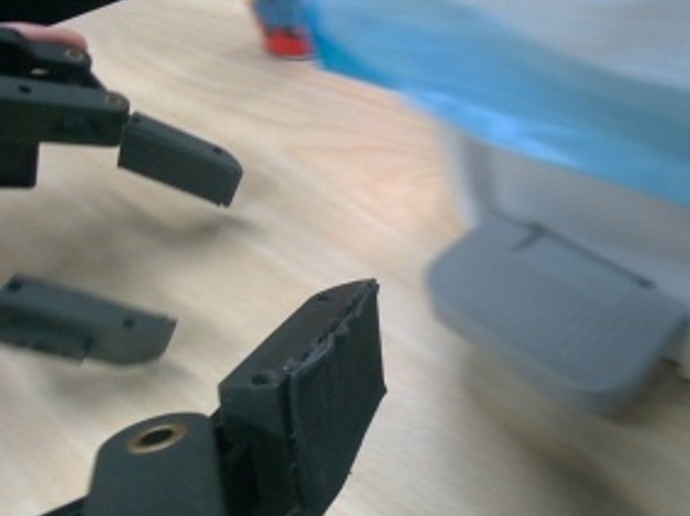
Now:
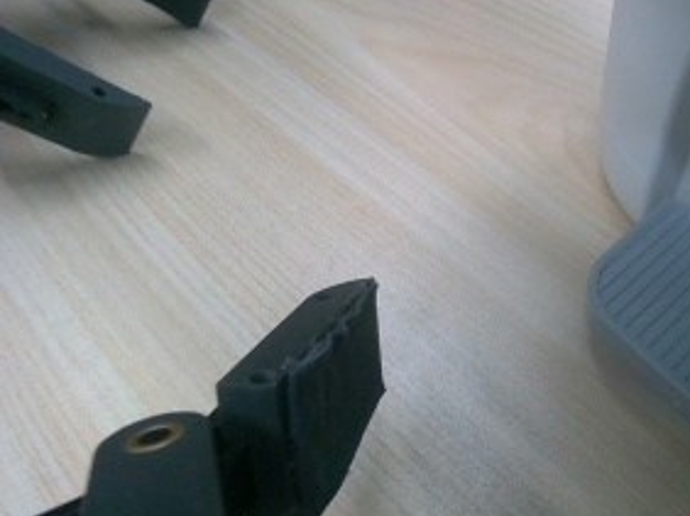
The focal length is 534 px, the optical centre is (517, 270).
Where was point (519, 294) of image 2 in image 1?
[399, 326]
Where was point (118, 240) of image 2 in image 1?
hidden
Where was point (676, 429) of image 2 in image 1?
[514, 406]
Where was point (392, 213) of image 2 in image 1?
[302, 280]
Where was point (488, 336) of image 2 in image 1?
hidden
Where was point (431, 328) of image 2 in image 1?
hidden
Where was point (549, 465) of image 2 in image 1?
[416, 447]
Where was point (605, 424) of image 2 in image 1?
[460, 411]
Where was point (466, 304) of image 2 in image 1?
hidden
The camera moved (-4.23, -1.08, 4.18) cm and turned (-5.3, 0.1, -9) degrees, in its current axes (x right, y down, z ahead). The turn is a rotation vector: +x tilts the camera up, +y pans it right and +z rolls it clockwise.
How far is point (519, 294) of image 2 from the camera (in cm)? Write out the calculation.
In image 1: (399, 326)
Lens distortion: small
Corrected for the turn = (399, 326) rotated by (5.3, -0.1, 9) degrees = (395, 257)
Disparity in x = 395 − 519 = -124 px
Pixels from centre = 395 − 517 = -122 px
Depth = (focal length × move right − pixels from centre × move ahead) / disparity = (534 × (-4.23) − (-122) × 4.18) / (-124) = (-2258.82 − (-509.96)) / (-124) = -1748.86 / (-124) = 14.1 cm
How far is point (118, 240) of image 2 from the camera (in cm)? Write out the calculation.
In image 1: hidden, so can't triangulate
Estimated depth ≈ 14.3 cm
